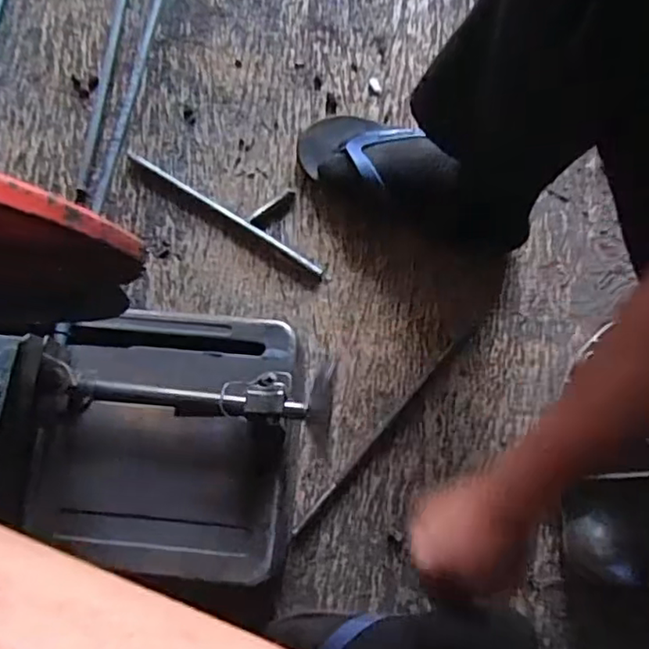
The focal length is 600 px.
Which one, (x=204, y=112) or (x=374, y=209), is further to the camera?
(x=204, y=112)

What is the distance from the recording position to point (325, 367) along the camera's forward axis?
545 mm

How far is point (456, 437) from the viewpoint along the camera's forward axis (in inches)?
25.37

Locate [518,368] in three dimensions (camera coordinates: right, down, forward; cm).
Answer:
(21.1, 4.8, 65.6)

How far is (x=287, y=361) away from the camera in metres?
0.598

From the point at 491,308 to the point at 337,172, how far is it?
23.0 centimetres

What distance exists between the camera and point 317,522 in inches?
24.79

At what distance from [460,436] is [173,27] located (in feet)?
2.012

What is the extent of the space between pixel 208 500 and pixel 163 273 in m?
0.268

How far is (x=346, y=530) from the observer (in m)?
0.627

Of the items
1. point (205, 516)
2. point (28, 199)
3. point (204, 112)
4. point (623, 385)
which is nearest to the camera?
point (28, 199)

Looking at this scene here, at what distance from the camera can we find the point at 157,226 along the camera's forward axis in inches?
27.89

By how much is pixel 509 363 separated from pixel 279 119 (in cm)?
39.6

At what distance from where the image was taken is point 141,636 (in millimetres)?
120

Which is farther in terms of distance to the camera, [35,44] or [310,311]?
[35,44]

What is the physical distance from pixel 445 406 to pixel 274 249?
0.847 feet

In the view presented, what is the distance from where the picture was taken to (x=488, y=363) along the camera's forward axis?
2.164ft

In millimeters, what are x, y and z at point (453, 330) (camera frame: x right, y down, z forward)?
(143, 7, 670)

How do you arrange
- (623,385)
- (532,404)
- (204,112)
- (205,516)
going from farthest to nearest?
(204,112) > (532,404) > (205,516) > (623,385)

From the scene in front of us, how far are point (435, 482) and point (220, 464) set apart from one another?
22.5 centimetres

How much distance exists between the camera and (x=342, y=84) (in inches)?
29.28

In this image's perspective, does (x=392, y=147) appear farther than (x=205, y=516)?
Yes

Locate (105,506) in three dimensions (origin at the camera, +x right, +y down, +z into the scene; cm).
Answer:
(-20.7, 17.2, 57.0)
